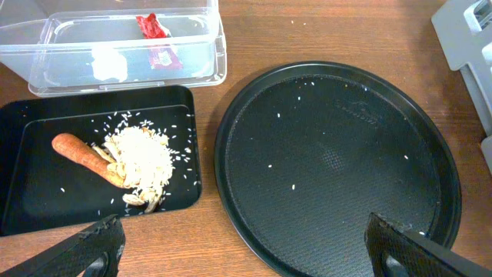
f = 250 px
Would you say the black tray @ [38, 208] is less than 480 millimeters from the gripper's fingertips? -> Yep.
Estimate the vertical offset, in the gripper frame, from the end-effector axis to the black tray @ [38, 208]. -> Down by 153 millimeters.
